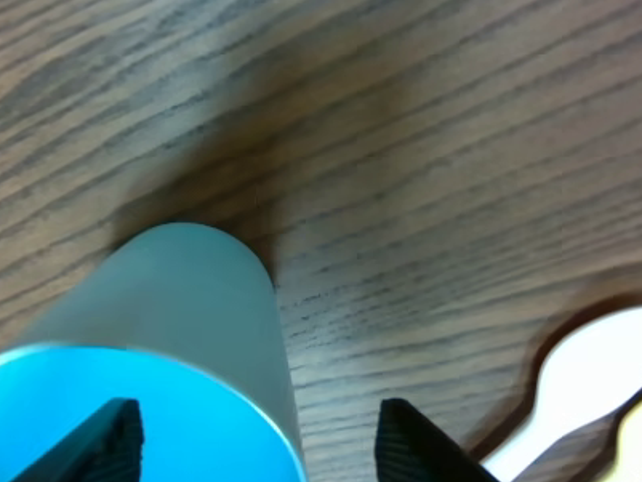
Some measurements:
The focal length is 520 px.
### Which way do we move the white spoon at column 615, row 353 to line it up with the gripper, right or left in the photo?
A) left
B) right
A

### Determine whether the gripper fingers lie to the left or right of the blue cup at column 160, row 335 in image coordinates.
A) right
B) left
A

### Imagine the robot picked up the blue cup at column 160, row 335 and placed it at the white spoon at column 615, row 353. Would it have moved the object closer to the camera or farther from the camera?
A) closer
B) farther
B

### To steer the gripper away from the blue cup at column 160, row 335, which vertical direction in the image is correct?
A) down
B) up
A

